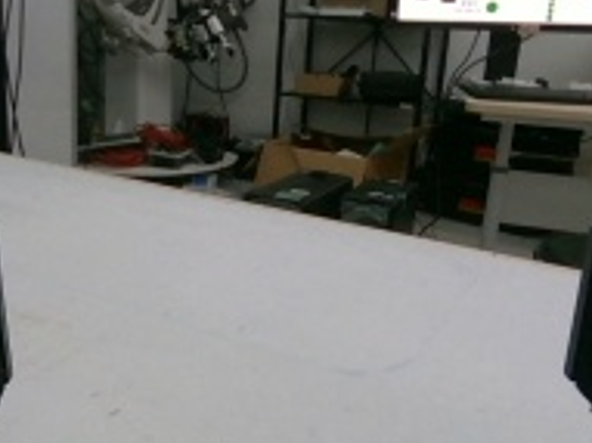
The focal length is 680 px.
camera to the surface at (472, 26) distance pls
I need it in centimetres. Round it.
172 cm.
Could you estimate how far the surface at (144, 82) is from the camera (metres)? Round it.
3.12 m.
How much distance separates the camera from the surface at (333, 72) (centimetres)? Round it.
334 cm.
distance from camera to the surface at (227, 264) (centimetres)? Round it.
39 cm.
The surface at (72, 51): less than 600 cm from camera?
Yes.
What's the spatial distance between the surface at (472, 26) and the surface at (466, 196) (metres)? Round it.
1.26 m.
